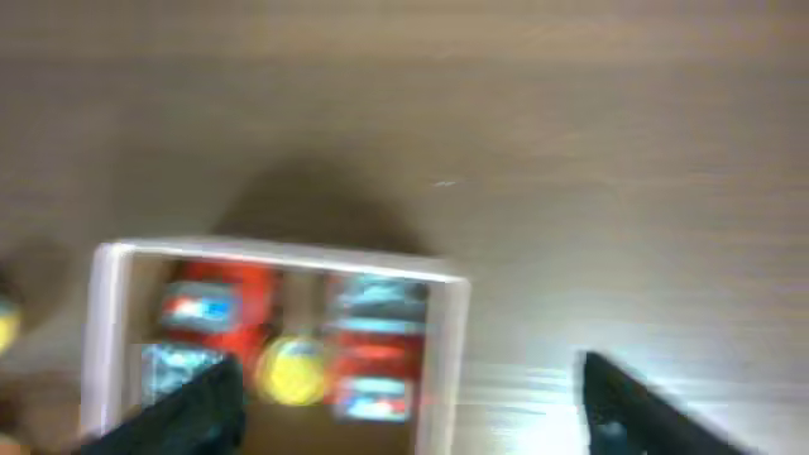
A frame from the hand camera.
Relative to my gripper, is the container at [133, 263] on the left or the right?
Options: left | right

left

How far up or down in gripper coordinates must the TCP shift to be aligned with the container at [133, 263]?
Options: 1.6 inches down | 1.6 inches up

1.6 inches down

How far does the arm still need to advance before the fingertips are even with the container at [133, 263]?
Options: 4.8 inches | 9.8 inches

4.8 inches

